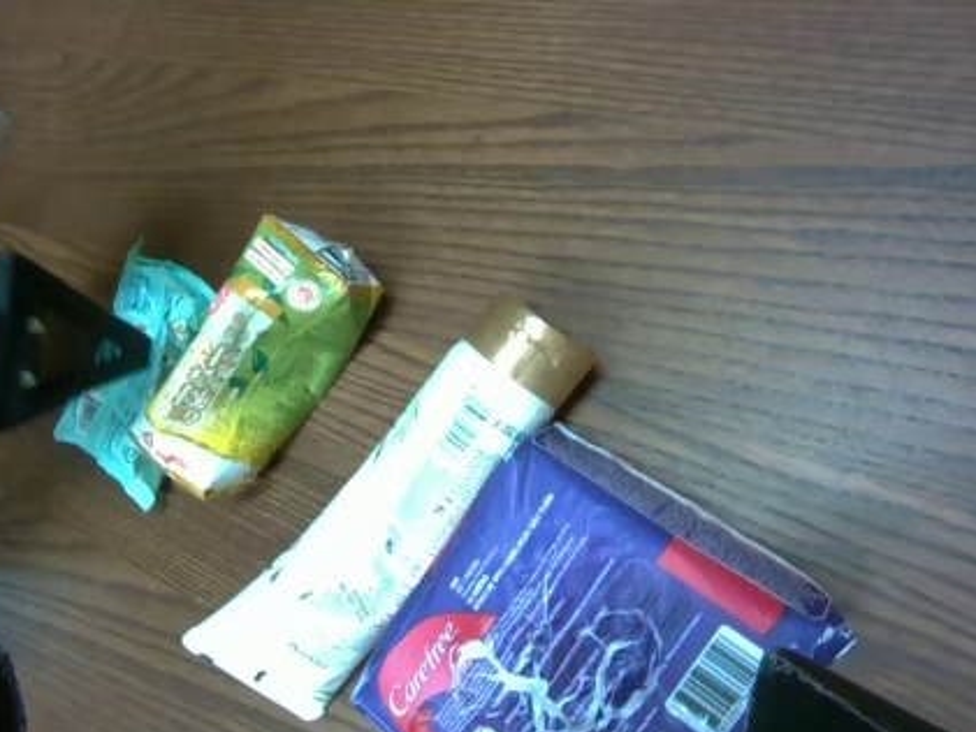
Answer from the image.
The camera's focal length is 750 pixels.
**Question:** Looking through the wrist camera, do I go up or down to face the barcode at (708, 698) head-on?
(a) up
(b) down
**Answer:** (b) down

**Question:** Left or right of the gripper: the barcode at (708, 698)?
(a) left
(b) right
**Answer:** (b) right

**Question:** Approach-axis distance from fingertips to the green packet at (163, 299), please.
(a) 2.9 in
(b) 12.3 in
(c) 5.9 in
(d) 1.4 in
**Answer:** (b) 12.3 in

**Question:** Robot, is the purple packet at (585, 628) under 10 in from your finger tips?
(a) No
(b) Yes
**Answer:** (b) Yes

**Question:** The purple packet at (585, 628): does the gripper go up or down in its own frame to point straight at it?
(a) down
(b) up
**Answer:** (a) down

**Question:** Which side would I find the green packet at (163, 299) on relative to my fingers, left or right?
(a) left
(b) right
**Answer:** (a) left

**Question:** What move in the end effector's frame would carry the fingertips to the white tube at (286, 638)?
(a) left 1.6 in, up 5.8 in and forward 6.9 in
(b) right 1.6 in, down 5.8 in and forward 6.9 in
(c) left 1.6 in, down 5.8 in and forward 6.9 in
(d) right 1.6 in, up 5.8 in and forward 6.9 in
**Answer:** (c) left 1.6 in, down 5.8 in and forward 6.9 in

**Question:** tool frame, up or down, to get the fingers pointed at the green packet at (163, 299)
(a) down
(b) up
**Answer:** (a) down

